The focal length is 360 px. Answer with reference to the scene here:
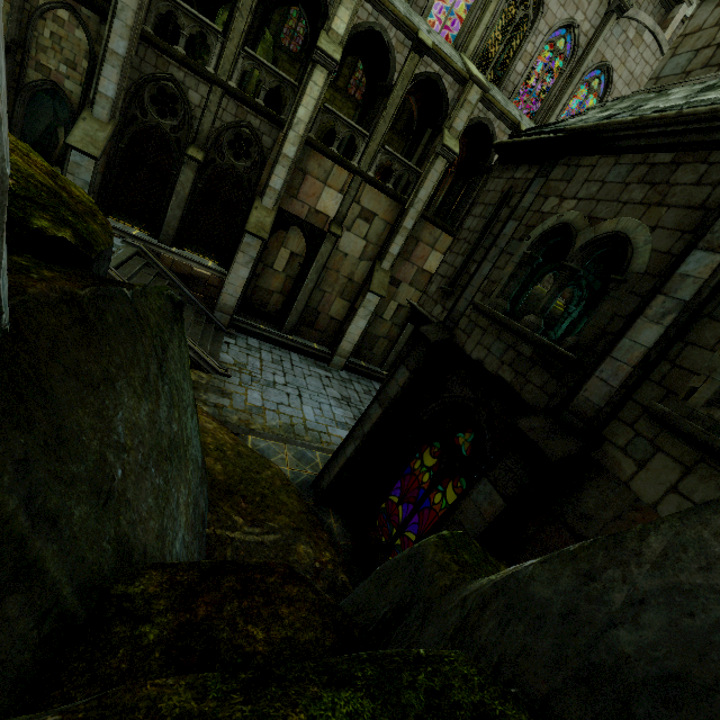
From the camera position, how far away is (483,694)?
4.09 feet

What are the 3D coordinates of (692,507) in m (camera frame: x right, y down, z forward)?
(1.26, 0.56, 1.36)

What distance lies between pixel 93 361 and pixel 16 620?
1.30 meters

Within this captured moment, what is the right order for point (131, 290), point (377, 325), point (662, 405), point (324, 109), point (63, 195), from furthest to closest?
point (377, 325) → point (324, 109) → point (662, 405) → point (63, 195) → point (131, 290)

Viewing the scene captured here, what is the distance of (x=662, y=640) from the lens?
1.13 m

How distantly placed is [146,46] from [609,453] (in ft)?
57.6

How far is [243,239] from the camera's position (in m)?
14.8

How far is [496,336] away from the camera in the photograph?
21.9 feet

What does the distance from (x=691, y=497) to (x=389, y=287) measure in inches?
626

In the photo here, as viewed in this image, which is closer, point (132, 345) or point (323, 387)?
point (132, 345)

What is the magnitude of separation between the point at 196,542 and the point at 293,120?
14.9 metres

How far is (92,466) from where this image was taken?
206cm

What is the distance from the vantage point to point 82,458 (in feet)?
6.47

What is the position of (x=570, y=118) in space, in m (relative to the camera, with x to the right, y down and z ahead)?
(4.57, -5.23, 7.80)

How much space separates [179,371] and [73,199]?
1.94 m

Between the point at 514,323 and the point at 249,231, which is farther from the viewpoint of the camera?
the point at 249,231

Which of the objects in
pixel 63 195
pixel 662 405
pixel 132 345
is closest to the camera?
pixel 132 345

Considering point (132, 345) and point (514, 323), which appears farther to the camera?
point (514, 323)

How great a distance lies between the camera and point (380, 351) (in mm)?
20188

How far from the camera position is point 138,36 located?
11.9m

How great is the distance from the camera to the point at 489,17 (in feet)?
55.0

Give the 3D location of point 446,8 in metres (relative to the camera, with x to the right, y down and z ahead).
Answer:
(6.48, -26.46, 27.09)

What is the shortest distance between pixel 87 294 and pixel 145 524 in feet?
5.49
